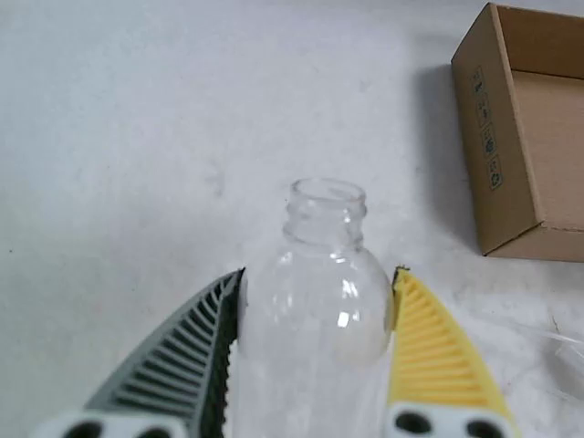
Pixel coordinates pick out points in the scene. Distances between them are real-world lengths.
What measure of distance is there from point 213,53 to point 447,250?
0.681 ft

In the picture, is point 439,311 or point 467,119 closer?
point 439,311

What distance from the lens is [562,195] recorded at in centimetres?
27.1

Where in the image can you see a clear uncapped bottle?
[315,315]

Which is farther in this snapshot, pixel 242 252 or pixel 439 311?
pixel 242 252

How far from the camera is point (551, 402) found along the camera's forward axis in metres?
0.210

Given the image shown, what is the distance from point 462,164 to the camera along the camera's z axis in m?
0.274

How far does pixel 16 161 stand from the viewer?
0.783ft

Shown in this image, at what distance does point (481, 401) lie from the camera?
0.083 metres

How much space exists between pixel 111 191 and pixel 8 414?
119mm

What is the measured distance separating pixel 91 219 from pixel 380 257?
163 mm

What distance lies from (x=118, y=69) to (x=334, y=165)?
0.522ft

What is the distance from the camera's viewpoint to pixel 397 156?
27.1 cm

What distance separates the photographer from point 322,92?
28.9 centimetres

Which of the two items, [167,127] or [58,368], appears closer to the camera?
[58,368]

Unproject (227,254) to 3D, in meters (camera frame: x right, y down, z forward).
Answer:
(-0.036, 0.019, 0.228)

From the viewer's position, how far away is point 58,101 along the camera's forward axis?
0.856 feet

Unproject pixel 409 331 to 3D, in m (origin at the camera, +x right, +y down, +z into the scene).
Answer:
(0.031, 0.029, 0.109)
